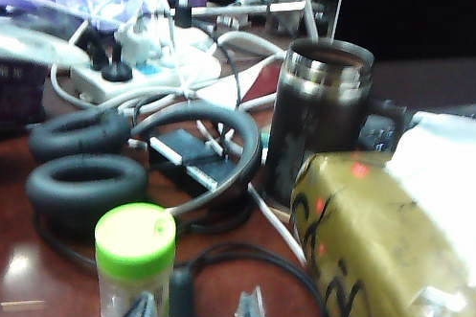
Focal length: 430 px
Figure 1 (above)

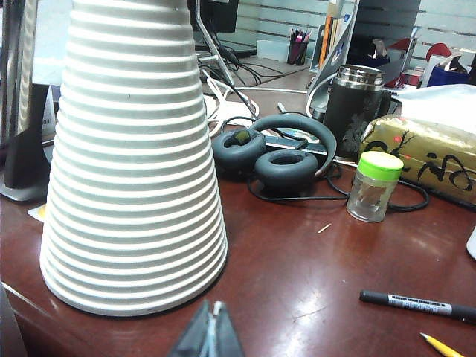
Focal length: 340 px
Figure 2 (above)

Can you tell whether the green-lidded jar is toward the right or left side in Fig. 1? Left.
